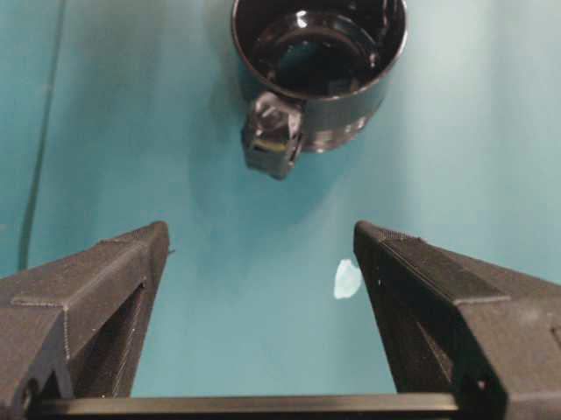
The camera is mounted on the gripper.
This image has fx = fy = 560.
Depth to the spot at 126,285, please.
12.6 centimetres.
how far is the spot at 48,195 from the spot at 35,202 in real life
0.7 centimetres.
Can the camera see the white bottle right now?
No.
